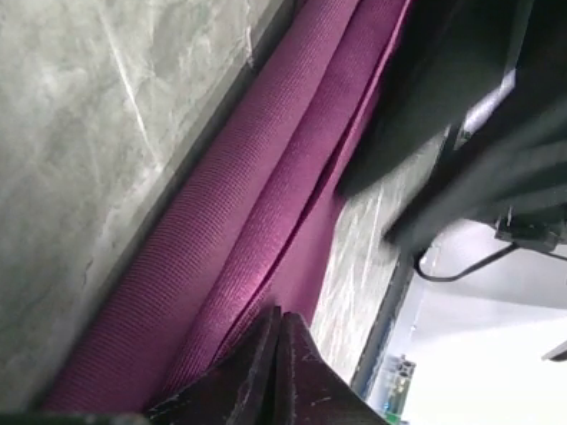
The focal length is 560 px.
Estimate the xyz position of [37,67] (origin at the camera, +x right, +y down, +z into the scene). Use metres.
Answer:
(-0.028, -0.016, 0.065)

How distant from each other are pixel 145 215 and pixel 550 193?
13.7 centimetres

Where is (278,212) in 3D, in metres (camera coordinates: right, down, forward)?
(-0.001, 0.000, 0.118)

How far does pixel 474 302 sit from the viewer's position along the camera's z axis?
1295 mm

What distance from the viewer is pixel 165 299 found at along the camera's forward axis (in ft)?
0.301

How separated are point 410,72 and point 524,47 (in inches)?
1.86

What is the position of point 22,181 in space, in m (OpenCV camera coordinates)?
(-0.030, -0.004, 0.067)

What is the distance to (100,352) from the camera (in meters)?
0.084

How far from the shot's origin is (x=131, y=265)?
0.092m

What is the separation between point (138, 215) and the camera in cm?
9.1

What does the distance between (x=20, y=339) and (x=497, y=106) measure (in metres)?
0.125

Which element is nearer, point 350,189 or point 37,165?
point 37,165

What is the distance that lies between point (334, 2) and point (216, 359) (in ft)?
0.266

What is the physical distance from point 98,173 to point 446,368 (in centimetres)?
132.7

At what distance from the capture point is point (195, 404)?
0.271ft

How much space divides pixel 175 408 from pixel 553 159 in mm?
135

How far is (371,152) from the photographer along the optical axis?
0.172 metres

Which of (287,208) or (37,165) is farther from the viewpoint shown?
(287,208)

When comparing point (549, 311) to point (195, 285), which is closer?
point (195, 285)

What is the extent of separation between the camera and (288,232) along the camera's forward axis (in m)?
0.122

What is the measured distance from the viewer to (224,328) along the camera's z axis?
10.7cm

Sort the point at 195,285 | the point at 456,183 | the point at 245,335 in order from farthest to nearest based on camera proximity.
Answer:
the point at 456,183 > the point at 245,335 > the point at 195,285

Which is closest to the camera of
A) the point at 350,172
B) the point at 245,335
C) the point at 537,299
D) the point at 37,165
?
the point at 37,165
